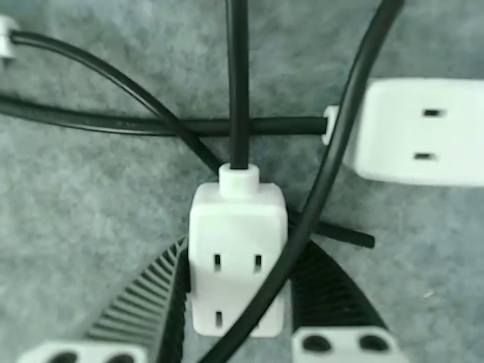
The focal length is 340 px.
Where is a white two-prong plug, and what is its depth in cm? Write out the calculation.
Position in the image: (237, 238)
Opposite edges: (188, 249), (279, 252)
Apparent size = sqrt((279 - 188)^2 + (252 - 249)^2) = 91 px
Real size ≈ 2.7 cm
Depth = focal length * real size / apparent size = 340 * 2.7 / 91 = 10.1 cm
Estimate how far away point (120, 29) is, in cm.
10.0
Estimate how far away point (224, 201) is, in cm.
9.8
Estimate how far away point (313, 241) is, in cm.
11.8
